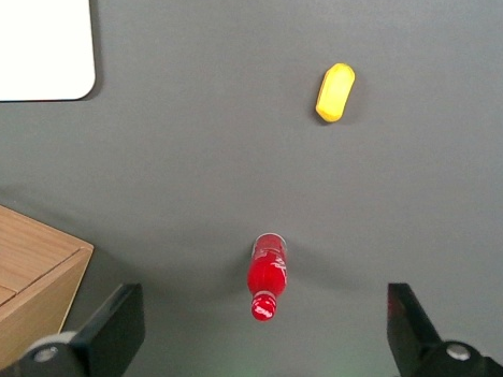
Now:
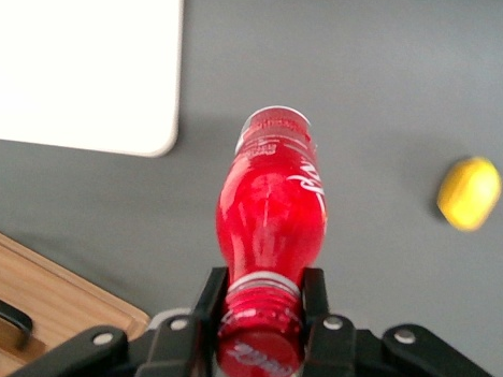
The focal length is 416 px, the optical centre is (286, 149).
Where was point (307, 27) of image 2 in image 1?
out of view
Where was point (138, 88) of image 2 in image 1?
[60, 46]
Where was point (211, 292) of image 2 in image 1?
on the gripper
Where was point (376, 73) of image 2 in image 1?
[244, 7]
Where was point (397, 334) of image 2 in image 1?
on the gripper
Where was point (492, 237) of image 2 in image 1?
[368, 131]
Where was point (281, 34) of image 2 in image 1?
out of view
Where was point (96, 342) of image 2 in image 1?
on the gripper
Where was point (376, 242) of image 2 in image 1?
[273, 149]
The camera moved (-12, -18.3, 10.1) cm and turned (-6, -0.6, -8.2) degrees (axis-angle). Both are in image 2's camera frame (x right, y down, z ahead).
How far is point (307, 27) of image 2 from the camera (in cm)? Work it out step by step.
Match in image 1: out of view, so can't triangulate
Estimated depth ≈ 45.2 cm
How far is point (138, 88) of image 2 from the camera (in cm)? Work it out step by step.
Match in image 1: (60, 46)
Lens distortion: small
Without the rotation = (60, 46) rotated by (6, 0.6, 8.2) degrees = (78, -33)
Disparity in y = -33 − 88 = -121 px
Pixels from centre = -33 − 149 = -182 px
Depth = (focal length × move down − pixels from centre × move ahead) ÷ disparity = (416 × (-18.3) − (-182) × 10.1) ÷ (-121) = (-7612.8 − (-1838.2)) ÷ (-121) = -5774.6 ÷ (-121) = 47.7 cm
